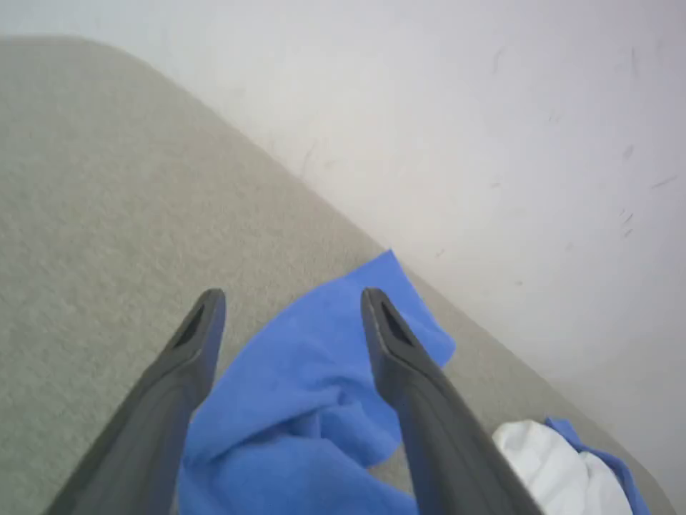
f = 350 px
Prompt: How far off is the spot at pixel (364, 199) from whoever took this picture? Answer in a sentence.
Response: The picture puts the spot at pixel (364, 199) at a depth of 22.6 in.

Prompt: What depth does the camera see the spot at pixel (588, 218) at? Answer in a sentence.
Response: Seen from the camera, the spot at pixel (588, 218) lies at a depth of 20.4 in.

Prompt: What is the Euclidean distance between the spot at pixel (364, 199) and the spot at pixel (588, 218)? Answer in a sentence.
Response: A straight line from the spot at pixel (364, 199) to the spot at pixel (588, 218) would be 12.3 in long.

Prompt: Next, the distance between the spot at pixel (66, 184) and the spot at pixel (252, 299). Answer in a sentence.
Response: The straight-line distance between the spot at pixel (66, 184) and the spot at pixel (252, 299) is 5.7 in.

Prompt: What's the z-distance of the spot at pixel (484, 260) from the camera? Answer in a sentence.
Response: The spot at pixel (484, 260) sits 22.9 in from the camera.

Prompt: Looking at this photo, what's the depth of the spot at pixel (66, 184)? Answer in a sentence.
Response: The spot at pixel (66, 184) is at a depth of 8.4 in.

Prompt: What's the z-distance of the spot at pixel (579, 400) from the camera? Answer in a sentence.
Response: The spot at pixel (579, 400) sits 26.9 in from the camera.

